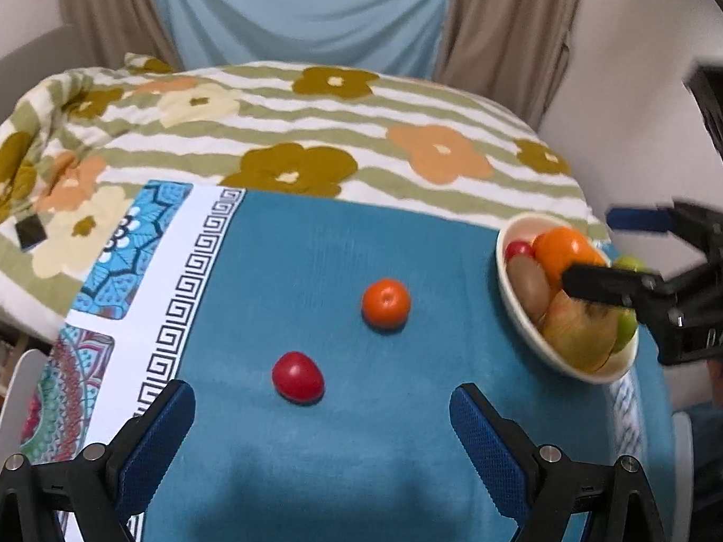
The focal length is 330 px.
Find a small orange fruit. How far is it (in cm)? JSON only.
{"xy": [385, 305], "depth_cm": 23.3}
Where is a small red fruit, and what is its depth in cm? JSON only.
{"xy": [296, 378], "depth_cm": 20.3}
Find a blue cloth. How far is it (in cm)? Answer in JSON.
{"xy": [326, 471], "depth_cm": 19.0}
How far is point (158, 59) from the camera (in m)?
1.101
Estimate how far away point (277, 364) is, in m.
0.209
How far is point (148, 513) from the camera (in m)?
0.159
